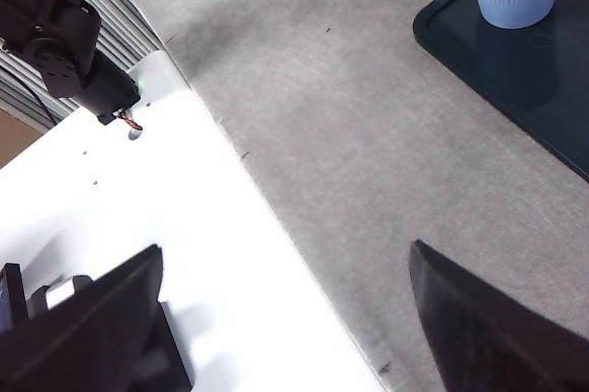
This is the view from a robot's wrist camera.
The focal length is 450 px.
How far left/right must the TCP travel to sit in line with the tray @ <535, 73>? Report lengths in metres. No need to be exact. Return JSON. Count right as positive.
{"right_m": 0.20}

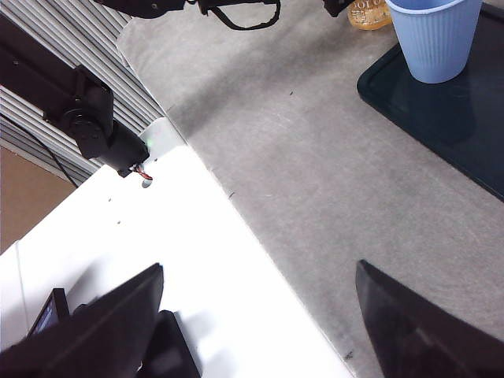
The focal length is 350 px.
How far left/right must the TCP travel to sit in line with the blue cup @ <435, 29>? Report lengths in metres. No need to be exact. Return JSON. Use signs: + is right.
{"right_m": 0.15}

